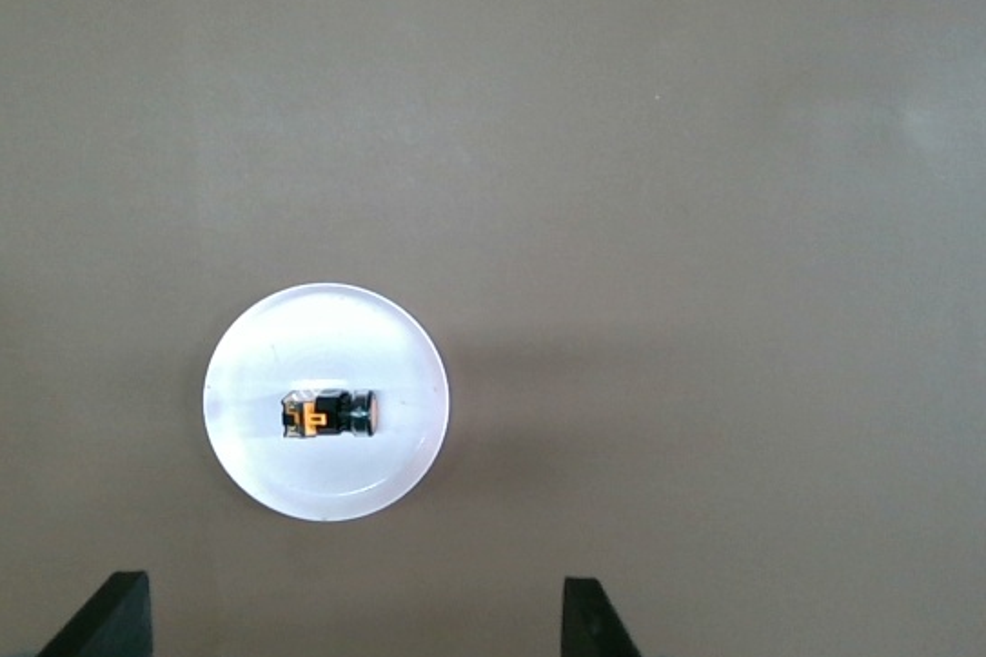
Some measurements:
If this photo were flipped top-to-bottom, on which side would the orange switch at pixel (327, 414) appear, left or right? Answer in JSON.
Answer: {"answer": "left"}
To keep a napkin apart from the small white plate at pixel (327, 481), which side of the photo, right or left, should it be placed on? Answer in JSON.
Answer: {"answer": "right"}
